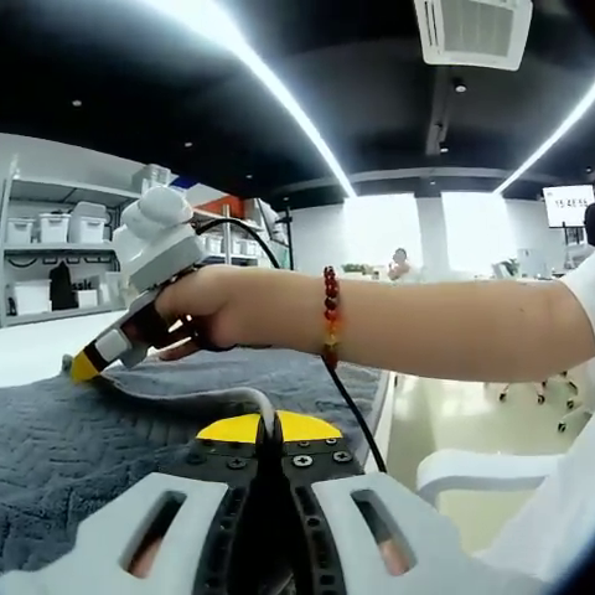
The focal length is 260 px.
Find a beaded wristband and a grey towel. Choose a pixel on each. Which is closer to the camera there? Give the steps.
Beaded wristband: at (330, 282), depth ≈ 16.7 cm
Grey towel: at (63, 443), depth ≈ 12.3 cm
Comparison: 12.3 < 16.7
Answer: grey towel
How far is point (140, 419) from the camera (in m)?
0.176
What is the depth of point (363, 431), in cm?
16.1
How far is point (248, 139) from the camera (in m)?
3.032
